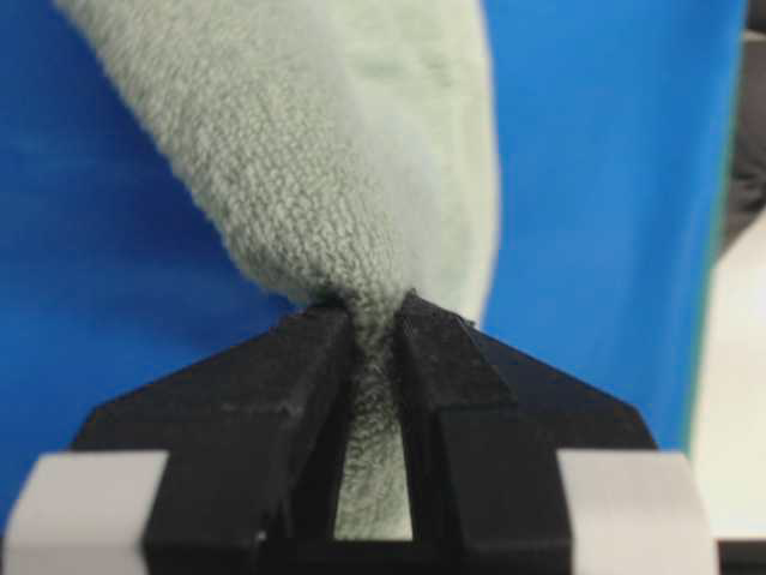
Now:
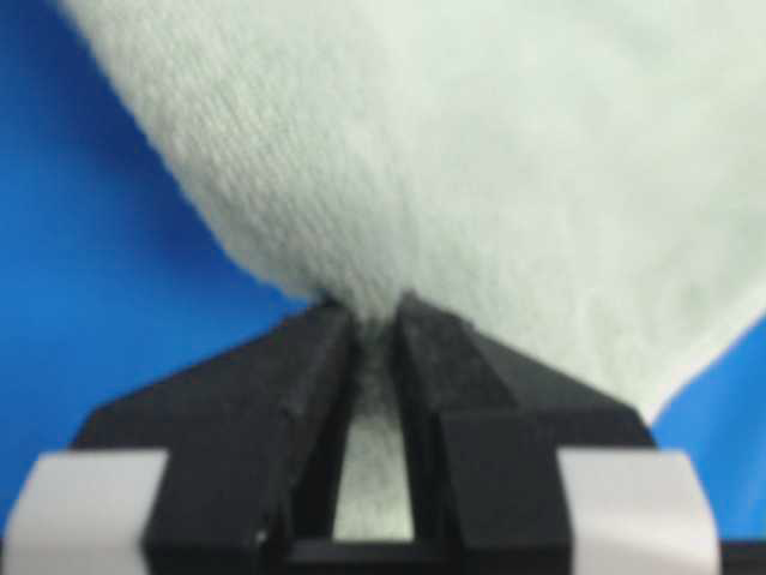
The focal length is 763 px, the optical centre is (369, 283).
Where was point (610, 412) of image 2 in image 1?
on the gripper
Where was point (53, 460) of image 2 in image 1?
on the gripper
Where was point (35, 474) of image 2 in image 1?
on the gripper
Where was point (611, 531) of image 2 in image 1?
on the gripper
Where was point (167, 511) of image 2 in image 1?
on the gripper
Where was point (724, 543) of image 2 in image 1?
on the gripper
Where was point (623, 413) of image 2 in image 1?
on the gripper
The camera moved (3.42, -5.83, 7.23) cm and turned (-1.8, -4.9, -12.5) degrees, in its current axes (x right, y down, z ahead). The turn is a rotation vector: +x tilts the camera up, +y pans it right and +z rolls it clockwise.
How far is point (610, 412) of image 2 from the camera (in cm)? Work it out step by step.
Same point in image 1: it moves with the camera, so can't triangulate
Depth ≈ 11.3 cm
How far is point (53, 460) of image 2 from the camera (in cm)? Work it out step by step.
Same point in image 1: it moves with the camera, so can't triangulate
Depth ≈ 9.8 cm
